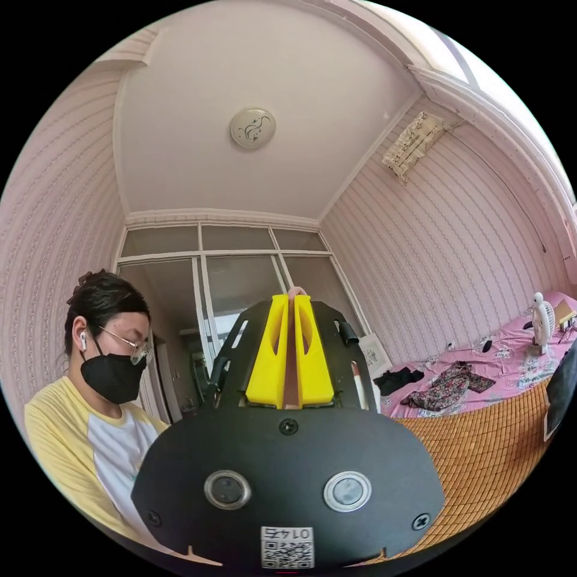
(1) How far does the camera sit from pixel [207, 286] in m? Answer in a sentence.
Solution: It's 1.68 meters away.
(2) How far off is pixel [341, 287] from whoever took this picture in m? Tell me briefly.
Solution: About 2.47 meters from the camera.
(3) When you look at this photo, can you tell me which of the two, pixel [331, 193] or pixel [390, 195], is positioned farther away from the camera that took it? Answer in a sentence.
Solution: That would be pixel [331, 193].
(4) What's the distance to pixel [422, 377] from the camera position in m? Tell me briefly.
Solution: Approximately 1.13 meters.
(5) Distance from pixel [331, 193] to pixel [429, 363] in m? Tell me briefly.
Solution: Best guess: 2.59 meters.
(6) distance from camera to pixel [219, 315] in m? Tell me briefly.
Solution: About 1.65 meters from the camera.
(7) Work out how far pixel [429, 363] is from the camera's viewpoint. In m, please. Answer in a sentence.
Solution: The depth is 1.27 meters.
